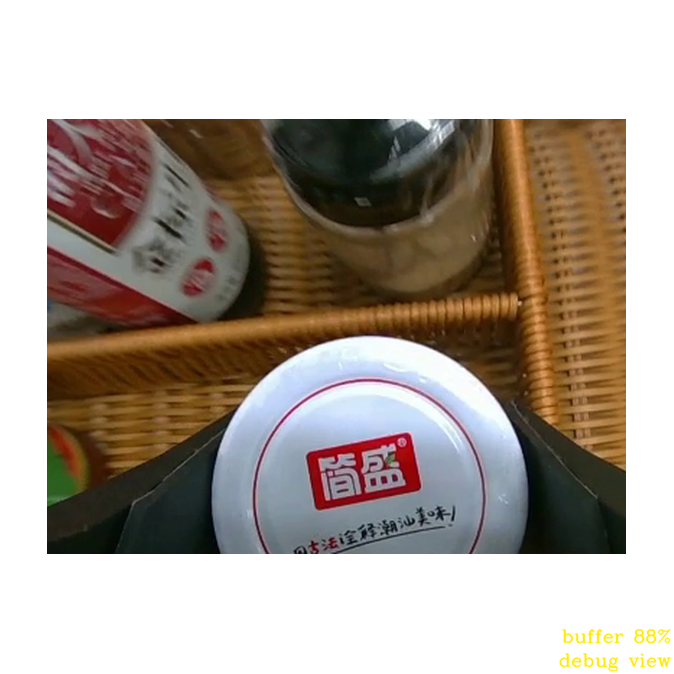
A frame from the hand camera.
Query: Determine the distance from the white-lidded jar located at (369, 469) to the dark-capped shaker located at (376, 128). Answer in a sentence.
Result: The white-lidded jar located at (369, 469) and the dark-capped shaker located at (376, 128) are 7.7 centimeters apart.
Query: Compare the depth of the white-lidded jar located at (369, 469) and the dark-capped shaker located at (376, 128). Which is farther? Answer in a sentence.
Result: Comparing the dark-capped shaker located at (376, 128) and the white-lidded jar located at (369, 469), the more distant object is the dark-capped shaker.
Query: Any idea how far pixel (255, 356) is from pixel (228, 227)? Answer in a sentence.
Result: Going straight from pixel (255, 356) to pixel (228, 227) covers 4.8 centimeters.
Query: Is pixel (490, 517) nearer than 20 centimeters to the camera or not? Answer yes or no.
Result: Yes
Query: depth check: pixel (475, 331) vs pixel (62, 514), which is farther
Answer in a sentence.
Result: Between pixel (475, 331) and pixel (62, 514), the greater distance from the camera belongs to pixel (475, 331).
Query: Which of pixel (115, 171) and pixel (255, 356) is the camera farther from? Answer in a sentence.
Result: Between pixel (115, 171) and pixel (255, 356), the one lying at greater depth is pixel (255, 356).
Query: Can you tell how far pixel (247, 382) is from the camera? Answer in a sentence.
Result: The estimated depth of pixel (247, 382) from the camera is 24.4 centimeters.
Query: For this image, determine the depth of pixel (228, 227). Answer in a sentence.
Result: The distance between the lens and pixel (228, 227) is 21.5 centimeters.
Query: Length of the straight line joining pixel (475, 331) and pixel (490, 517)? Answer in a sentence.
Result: The distance from pixel (475, 331) to pixel (490, 517) is 10.0 centimeters.
